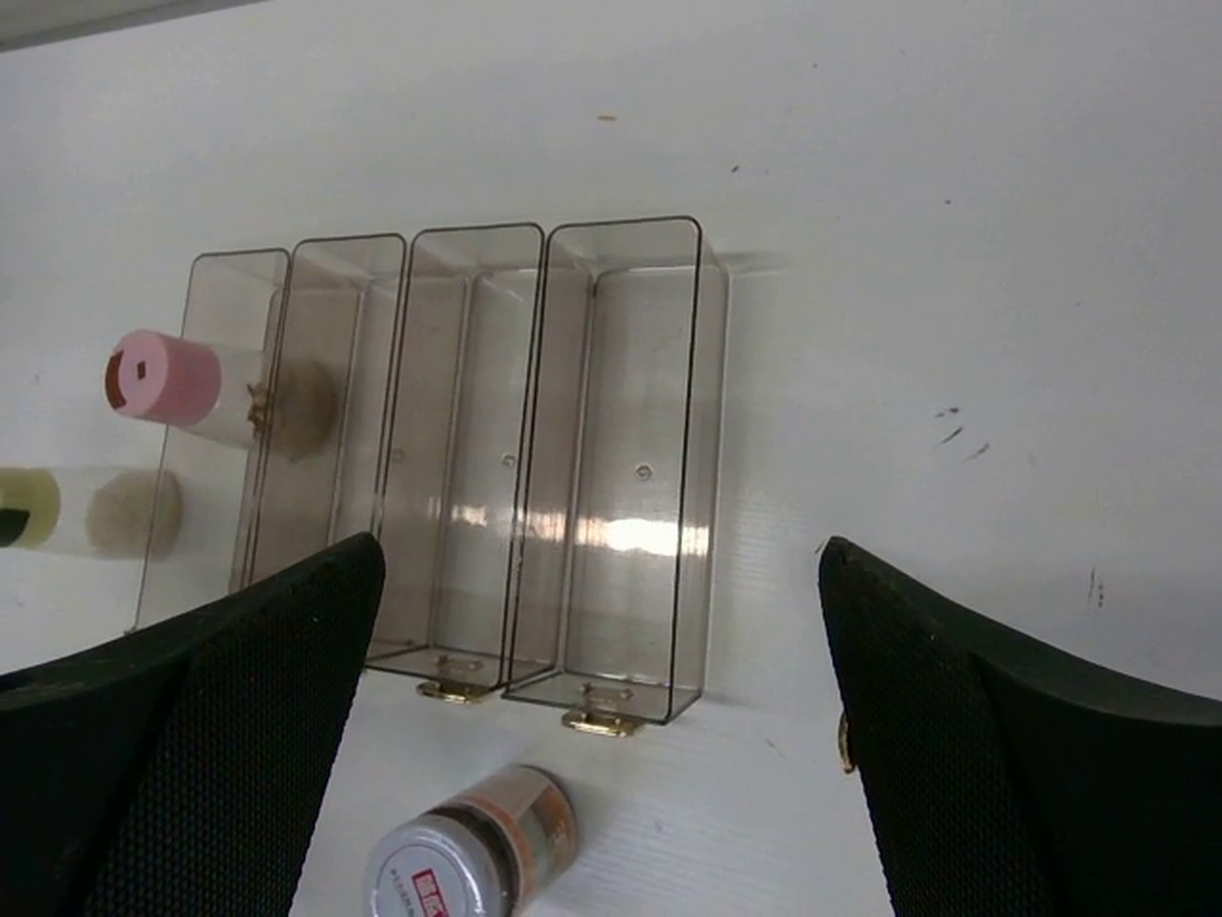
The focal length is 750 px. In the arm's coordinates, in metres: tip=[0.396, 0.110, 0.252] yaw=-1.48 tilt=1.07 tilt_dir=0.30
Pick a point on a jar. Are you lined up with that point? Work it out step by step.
Jar: pixel (489, 849)
Going straight down, the gripper lands at: (787, 564)
Offset right in the image ≈ -0.114 m
Offset up in the image ≈ -0.121 m
Image right, in the arm's axes = (cos(yaw), sin(yaw)) = (cos(-1.48), sin(-1.48)) = (0.091, -0.996)
Image up, in the arm's axes = (-sin(yaw), cos(yaw)) = (0.996, 0.091)
Move = offset right * image right + offset up * image up = -0.114 * (0.091, -0.996) + (-0.121) * (0.996, 0.091) = (-0.131, 0.103) m
New position = tip + move = (0.396, 0.110) + (-0.131, 0.103) = (0.265, 0.213) m
Distance to move = sqrt((-0.131)^2 + 0.103^2) = 0.167 m
Lined up (within 0.02 m)? 0.167 >= 0.02, so no
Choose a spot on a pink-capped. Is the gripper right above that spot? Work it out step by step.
Pink-capped: pixel (163, 381)
Going straight down, the gripper lands at: (787, 564)
Offset right in the image ≈ -0.291 m
Offset up in the image ≈ 0.089 m
Image right, in the arm's axes = (cos(yaw), sin(yaw)) = (cos(-1.48), sin(-1.48)) = (0.091, -0.996)
Image up, in the arm's axes = (-sin(yaw), cos(yaw)) = (0.996, 0.091)
Move = offset right * image right + offset up * image up = -0.291 * (0.091, -0.996) + 0.089 * (0.996, 0.091) = (0.062, 0.298) m
New position = tip + move = (0.396, 0.110) + (0.062, 0.298) = (0.458, 0.408) m
Distance to move = sqrt(0.062^2 + 0.298^2) = 0.304 m
Lined up (within 0.02 m)? 0.304 >= 0.02, so no
